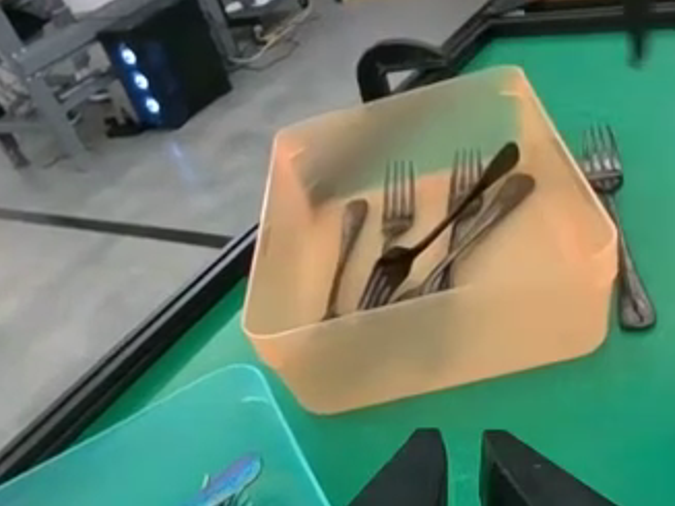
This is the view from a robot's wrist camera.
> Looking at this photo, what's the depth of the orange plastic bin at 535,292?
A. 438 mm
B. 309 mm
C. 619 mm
B
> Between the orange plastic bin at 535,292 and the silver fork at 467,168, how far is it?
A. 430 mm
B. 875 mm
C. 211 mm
C
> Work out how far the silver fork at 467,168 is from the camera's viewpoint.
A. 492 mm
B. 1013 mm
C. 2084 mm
A
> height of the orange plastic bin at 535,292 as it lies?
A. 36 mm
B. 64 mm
B
